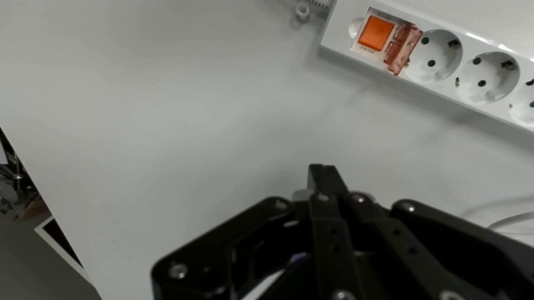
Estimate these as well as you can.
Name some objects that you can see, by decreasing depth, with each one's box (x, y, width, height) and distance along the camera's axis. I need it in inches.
- white cable: [487, 212, 47, 18], 12.3 in
- white power strip: [320, 0, 214, 132], 9.4 in

